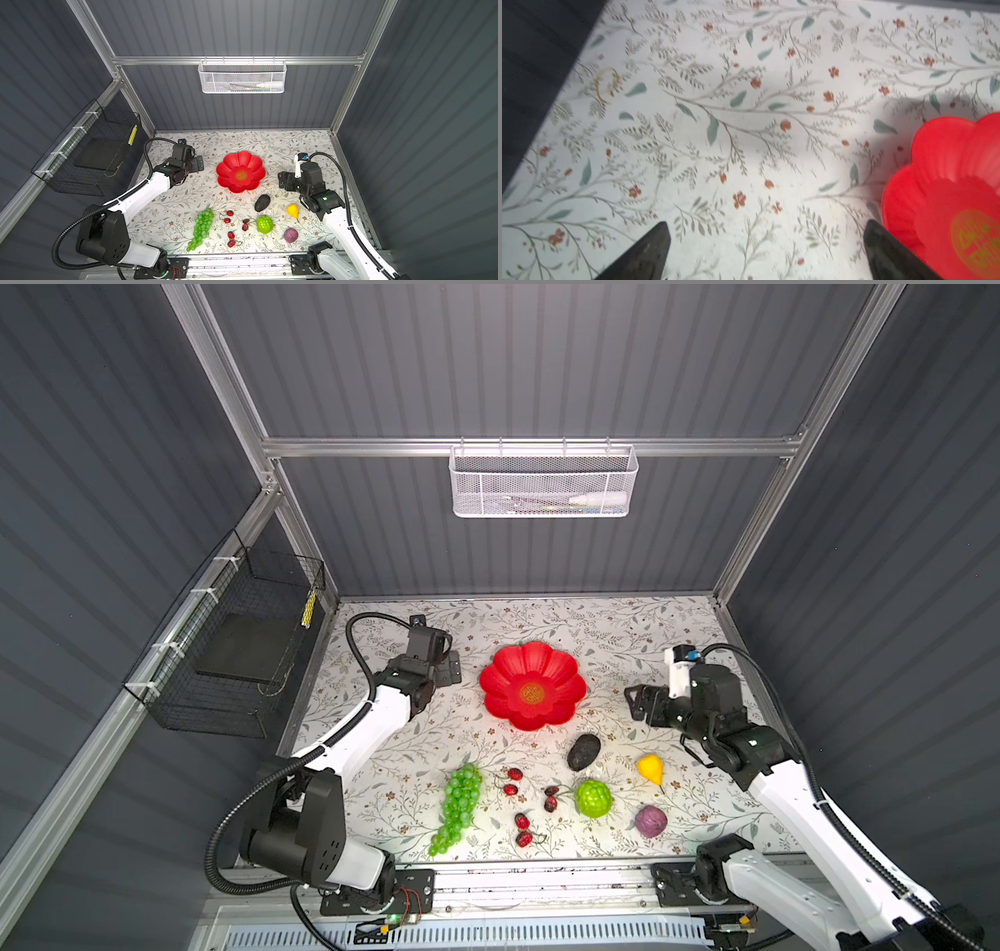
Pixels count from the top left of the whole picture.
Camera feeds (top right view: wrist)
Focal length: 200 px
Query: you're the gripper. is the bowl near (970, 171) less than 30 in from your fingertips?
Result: Yes
